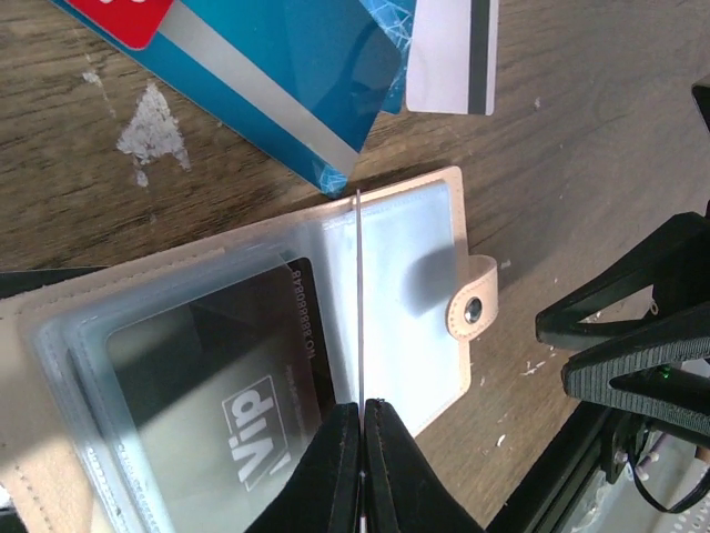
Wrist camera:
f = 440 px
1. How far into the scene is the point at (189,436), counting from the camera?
10.4 cm.
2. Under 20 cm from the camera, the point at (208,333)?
Yes.
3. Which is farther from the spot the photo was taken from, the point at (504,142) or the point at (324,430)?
The point at (504,142).
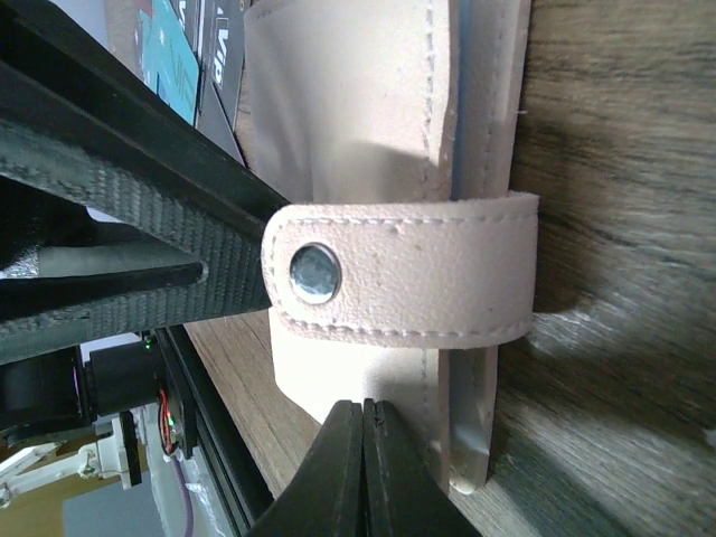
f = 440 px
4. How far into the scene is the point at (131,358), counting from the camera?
40.5 cm.
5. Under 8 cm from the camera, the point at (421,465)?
Yes.
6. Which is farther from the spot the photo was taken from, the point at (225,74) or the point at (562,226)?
The point at (225,74).
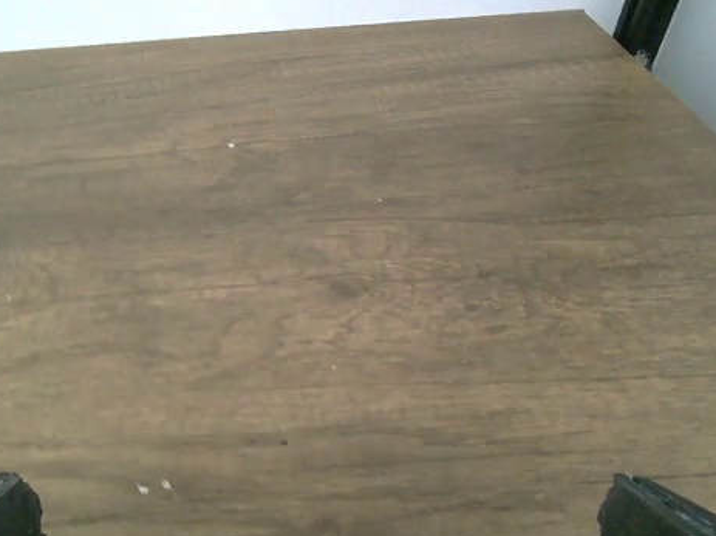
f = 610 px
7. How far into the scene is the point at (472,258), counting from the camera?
30.6 cm.
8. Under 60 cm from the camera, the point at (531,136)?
Yes.
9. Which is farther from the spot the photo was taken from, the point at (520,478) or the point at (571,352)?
The point at (571,352).
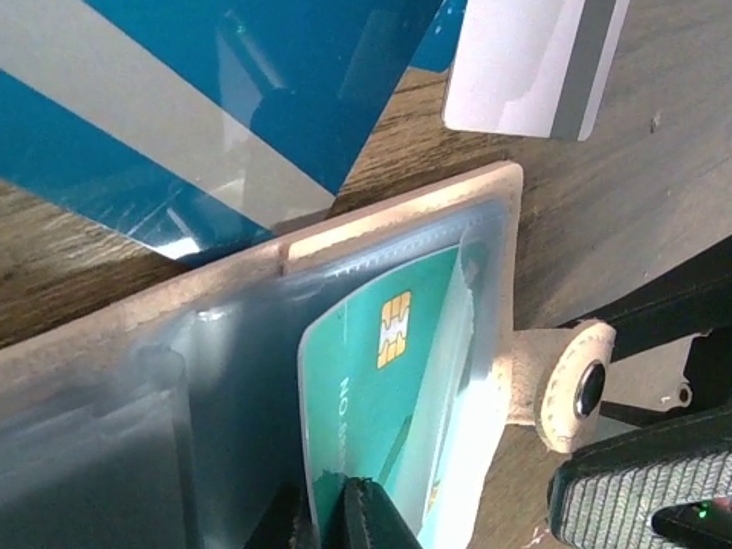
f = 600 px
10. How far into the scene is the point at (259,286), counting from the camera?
7.4 cm.
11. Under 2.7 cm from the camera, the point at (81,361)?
No.
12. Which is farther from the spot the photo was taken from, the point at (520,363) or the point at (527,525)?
The point at (527,525).
